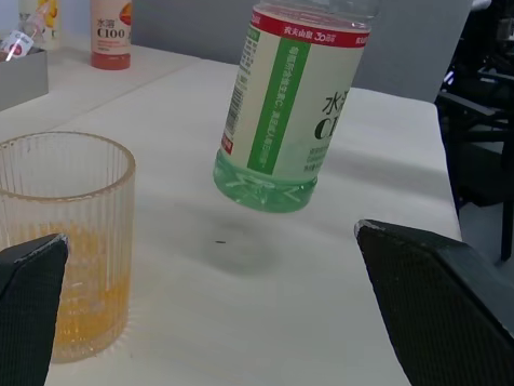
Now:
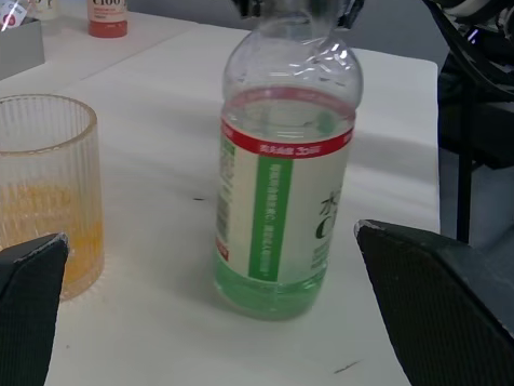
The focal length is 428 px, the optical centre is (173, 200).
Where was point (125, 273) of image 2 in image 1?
[152, 324]
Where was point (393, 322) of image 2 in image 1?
on the gripper
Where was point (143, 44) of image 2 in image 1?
[146, 77]
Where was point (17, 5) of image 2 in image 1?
[24, 35]
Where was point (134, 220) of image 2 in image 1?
[156, 264]
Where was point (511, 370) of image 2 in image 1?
on the gripper
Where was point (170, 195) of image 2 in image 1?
[190, 237]
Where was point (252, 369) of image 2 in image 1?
out of view
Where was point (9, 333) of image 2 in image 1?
on the gripper
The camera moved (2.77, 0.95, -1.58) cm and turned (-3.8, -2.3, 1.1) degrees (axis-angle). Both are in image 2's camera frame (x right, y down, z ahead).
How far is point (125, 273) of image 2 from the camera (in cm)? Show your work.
In image 1: (152, 324)
Lens distortion: small
With the camera's turn undone = (152, 324) rotated by (3.8, 2.3, -1.1) degrees = (171, 294)
Shift in x = 171 - 125 = 46 px
Pixels from centre = 171 - 173 = -2 px
Depth = (focal length · move right - pixels from centre · move ahead) / shift = (428 · 2.77 - (-2) · (-1.58)) / 46 = (1185.56 - 3.16) / 46 = 1182.4 / 46 = 25.7 cm
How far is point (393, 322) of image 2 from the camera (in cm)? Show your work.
In image 1: it moves with the camera, so can't triangulate
Depth ≈ 8.5 cm
